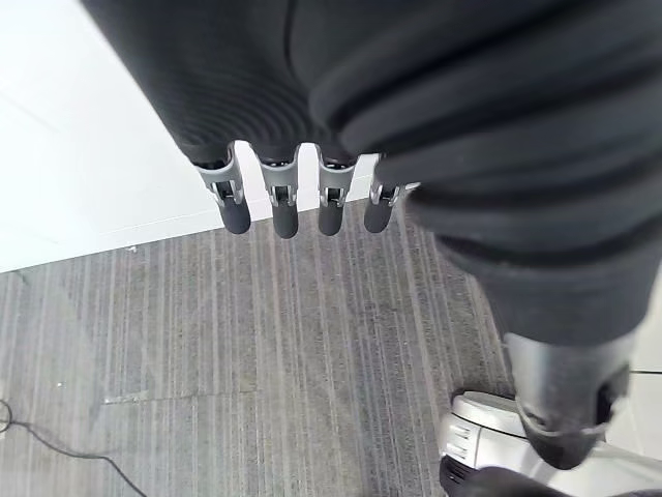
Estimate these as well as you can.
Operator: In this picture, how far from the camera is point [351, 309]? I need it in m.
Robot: 0.678 m
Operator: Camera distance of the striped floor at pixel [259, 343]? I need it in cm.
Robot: 69.0 cm
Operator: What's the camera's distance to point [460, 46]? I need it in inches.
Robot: 1.9 in
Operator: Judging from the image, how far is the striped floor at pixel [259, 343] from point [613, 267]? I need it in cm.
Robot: 69.5 cm
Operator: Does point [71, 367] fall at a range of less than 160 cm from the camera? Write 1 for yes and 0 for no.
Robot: 1
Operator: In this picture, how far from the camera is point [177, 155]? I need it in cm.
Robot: 52.2 cm
